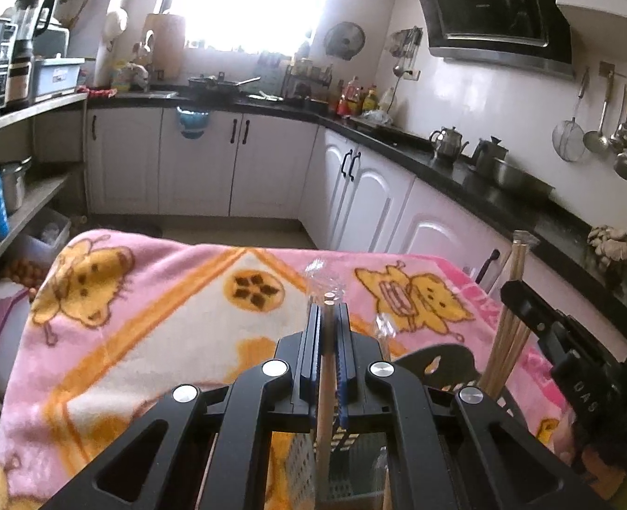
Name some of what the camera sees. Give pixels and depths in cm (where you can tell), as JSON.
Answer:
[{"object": "pink cartoon blanket", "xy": [141, 321], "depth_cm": 30.8}, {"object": "perforated utensil holder", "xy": [327, 474]}, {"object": "black counter", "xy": [467, 172]}]

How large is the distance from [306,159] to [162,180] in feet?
2.60

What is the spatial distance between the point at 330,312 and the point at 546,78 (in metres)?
1.34

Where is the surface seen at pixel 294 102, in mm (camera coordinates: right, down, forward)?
(-128, -955, 1621)

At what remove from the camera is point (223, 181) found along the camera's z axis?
1.45 meters

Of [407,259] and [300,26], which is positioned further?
[300,26]

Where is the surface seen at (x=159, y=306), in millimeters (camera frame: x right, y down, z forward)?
(-204, 69, 337)

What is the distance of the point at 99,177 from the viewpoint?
115.6 centimetres

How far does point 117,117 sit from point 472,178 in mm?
1563

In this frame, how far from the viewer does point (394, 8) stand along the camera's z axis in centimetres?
151.9

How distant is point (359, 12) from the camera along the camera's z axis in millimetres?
1508

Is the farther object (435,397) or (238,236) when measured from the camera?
(238,236)

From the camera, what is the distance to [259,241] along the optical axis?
5.010 ft

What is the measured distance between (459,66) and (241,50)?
4.494 ft

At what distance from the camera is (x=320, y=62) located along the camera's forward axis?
66.05 inches

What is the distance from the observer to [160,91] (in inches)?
51.84

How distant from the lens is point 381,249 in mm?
983

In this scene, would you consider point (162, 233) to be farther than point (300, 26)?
No
